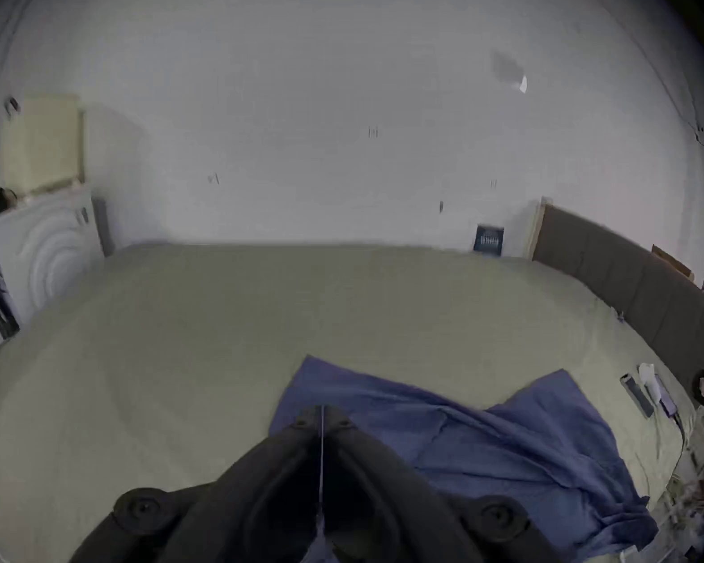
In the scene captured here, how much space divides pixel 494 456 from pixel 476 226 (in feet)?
3.631

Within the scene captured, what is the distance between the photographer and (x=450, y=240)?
3.788ft

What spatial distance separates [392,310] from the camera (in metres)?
0.554

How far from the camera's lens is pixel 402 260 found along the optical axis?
2.893ft

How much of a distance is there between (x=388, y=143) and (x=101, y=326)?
3.648 feet

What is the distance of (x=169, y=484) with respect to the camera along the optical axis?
164 mm

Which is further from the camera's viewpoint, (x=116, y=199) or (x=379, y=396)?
(x=116, y=199)

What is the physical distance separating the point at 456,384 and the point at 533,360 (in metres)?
0.218

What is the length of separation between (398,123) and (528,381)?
98.2cm

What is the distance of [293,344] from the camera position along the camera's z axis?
41.5 centimetres

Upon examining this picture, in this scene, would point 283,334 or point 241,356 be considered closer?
point 241,356

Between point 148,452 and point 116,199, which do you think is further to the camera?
point 116,199

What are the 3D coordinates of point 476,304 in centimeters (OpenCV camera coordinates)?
(32.9, 5.5, 62.1)

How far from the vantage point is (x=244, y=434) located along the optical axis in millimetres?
248

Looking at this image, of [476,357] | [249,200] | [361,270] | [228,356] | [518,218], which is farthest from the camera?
[518,218]

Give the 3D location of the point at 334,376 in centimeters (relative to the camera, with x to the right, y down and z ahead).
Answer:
(-2.3, 13.8, 35.2)

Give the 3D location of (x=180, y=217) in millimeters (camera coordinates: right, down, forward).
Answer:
(-735, -298, 918)

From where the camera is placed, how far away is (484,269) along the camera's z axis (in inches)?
35.01

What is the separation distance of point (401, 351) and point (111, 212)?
1.379 m

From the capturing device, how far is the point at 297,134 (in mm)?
871

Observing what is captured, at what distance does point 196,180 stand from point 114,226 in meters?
0.526

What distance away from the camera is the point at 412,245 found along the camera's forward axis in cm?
113.6

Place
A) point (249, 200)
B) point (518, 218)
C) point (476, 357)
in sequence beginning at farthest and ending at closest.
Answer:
1. point (518, 218)
2. point (249, 200)
3. point (476, 357)
